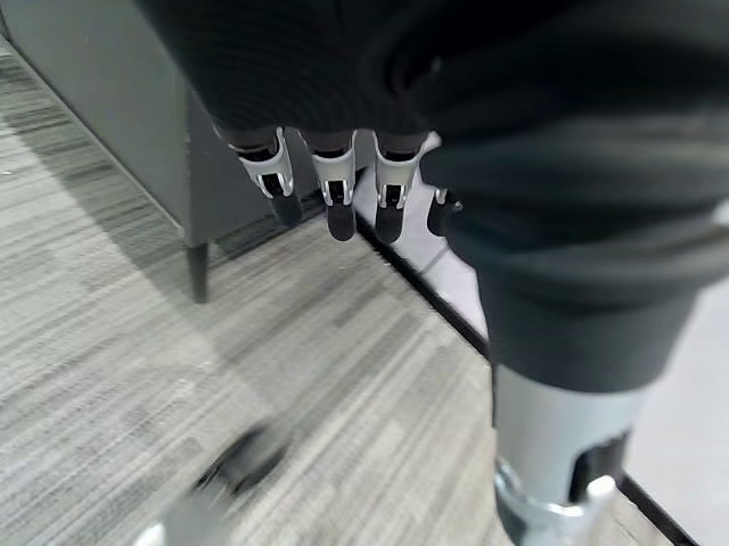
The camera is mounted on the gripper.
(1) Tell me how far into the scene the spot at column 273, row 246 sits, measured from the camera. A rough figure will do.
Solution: 0.79 m
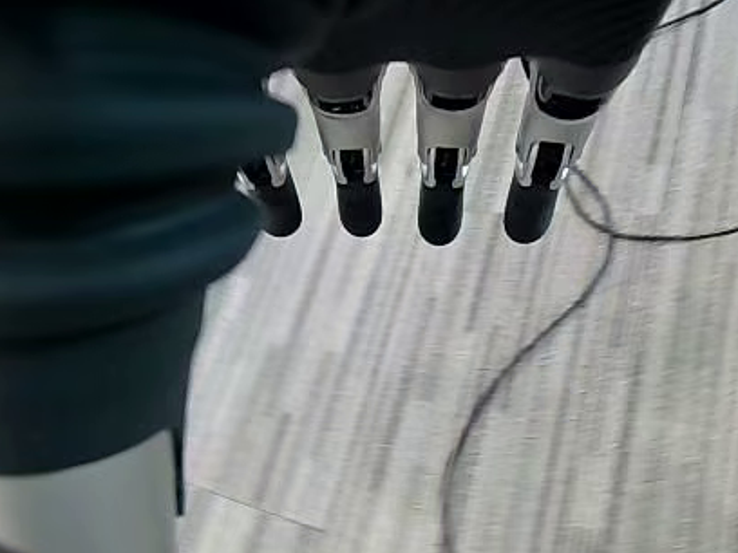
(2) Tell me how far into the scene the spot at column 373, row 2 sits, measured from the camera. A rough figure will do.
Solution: 0.08 m
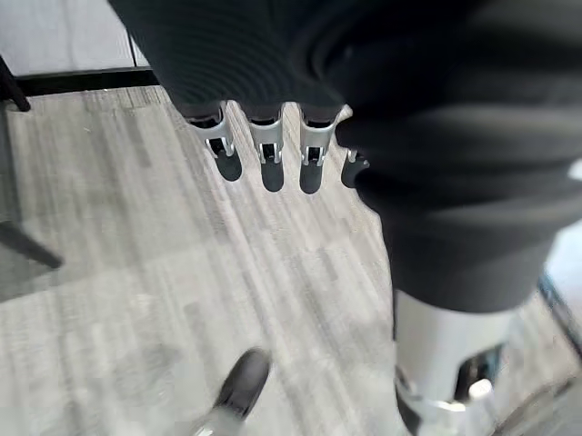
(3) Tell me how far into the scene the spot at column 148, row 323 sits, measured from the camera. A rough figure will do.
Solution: 0.55 m
